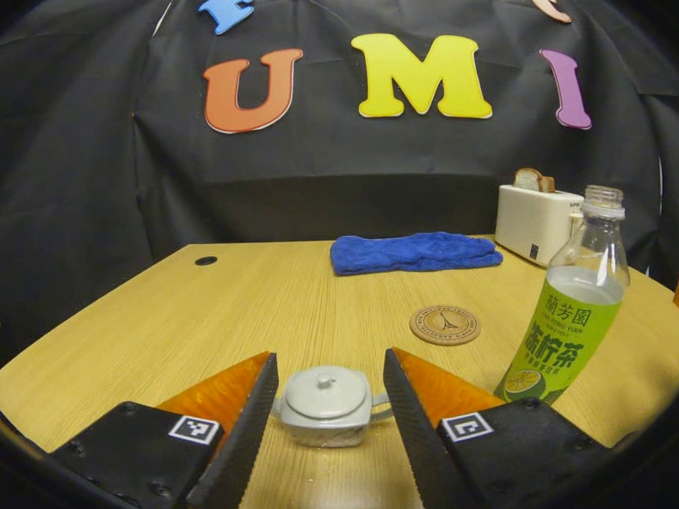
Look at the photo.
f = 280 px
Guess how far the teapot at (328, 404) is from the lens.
5.5 in.

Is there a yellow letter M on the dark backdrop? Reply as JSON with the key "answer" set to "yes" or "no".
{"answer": "yes"}

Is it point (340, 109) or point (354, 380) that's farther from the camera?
point (340, 109)

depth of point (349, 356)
Its depth is about 10.9 in.

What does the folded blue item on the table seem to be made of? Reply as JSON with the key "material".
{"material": "fabric"}

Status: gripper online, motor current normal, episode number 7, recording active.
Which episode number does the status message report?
The status message reports episode number 7.

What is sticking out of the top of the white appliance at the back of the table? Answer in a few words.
Slices of bread

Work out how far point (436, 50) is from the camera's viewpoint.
Somewhere near 19.8 in.

